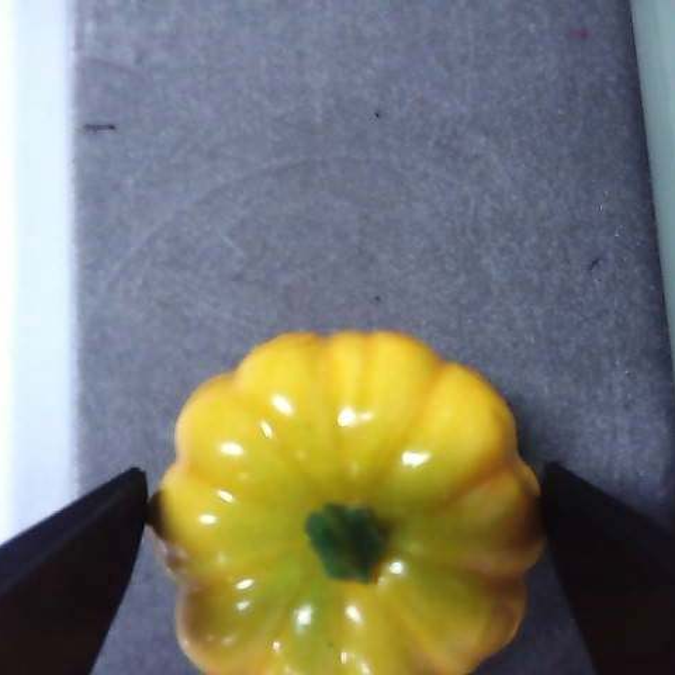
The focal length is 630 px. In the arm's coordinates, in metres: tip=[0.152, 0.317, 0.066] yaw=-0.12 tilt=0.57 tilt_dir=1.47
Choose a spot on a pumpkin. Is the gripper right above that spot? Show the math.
Pumpkin: at (348, 421)
Going straight down, the gripper lands at: (349, 487)
Error right in the picture: about -0.001 m
Error up in the picture: about 0.012 m
Picture right, in the arm's axes = (cos(yaw), sin(yaw)) = (cos(-0.12), sin(-0.12)) = (0.993, -0.120)
Picture up, in the arm's axes = (-sin(yaw), cos(yaw)) = (0.120, 0.993)
Move = error right * picture right + error up * picture up = -0.001 * (0.993, -0.120) + 0.012 * (0.120, 0.993) = (0.000, 0.012) m
Goal = tip + move = (0.152, 0.317) + (0.000, 0.012) = (0.152, 0.329) m
Length of the move = sqrt(0.000^2 + 0.012^2) = 0.012 m
Lined up (within 0.02 m)? 0.012 < 0.02, so yes
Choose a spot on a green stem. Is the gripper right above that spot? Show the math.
Green stem: at (348, 543)
Going straight down, the gripper lands at: (349, 487)
Error right in the picture: about -0.001 m
Error up in the picture: about -0.007 m
Picture right, in the arm's axes = (cos(yaw), sin(yaw)) = (cos(-0.12), sin(-0.12)) = (0.993, -0.120)
Picture up, in the arm's axes = (-sin(yaw), cos(yaw)) = (0.120, 0.993)
Move = error right * picture right + error up * picture up = -0.001 * (0.993, -0.120) + (-0.007) * (0.120, 0.993) = (-0.002, -0.007) m
Goal = tip + move = (0.152, 0.317) + (-0.002, -0.007) = (0.150, 0.310) m
Length of the move = sqrt((-0.002)^2 + (-0.007)^2) = 0.007 m
Lined up (within 0.02 m)? 0.007 < 0.02, so yes
